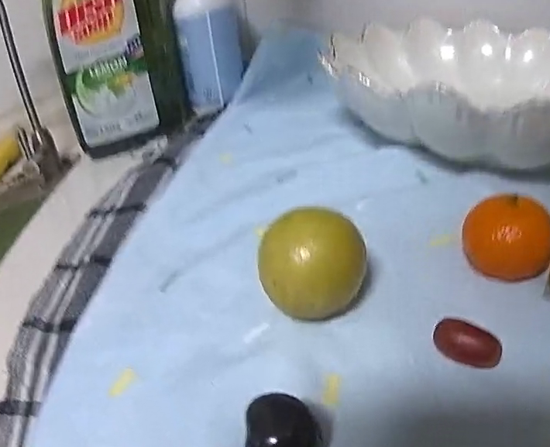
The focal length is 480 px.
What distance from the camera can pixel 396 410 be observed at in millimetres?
161

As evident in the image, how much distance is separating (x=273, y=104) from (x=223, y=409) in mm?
342

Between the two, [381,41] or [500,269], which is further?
[381,41]

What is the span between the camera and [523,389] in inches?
6.19

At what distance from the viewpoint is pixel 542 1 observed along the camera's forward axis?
0.433m

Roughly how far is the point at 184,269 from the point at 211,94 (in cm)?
25.7

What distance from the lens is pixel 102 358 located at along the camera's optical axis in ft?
0.702

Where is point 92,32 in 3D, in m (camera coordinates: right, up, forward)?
(-0.171, 0.179, 0.387)

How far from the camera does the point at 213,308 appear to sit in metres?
0.227

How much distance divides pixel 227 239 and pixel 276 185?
61 millimetres

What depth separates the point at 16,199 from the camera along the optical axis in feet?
1.606

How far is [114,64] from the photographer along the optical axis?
406mm

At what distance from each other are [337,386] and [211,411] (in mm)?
51

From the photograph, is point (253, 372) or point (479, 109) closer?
point (253, 372)

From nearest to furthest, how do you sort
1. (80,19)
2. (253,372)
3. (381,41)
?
1. (253,372)
2. (80,19)
3. (381,41)

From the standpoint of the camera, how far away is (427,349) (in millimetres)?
183

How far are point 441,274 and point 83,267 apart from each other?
8.50 inches

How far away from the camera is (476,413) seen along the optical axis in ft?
0.503

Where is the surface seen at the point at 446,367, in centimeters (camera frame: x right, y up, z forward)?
(6.8, -5.6, 17.4)

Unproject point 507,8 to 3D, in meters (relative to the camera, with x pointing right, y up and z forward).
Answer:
(0.229, 0.255, 0.447)

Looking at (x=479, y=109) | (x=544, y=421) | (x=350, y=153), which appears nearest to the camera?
(x=544, y=421)

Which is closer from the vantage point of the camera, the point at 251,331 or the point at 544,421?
the point at 544,421

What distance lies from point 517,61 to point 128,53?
0.368 metres
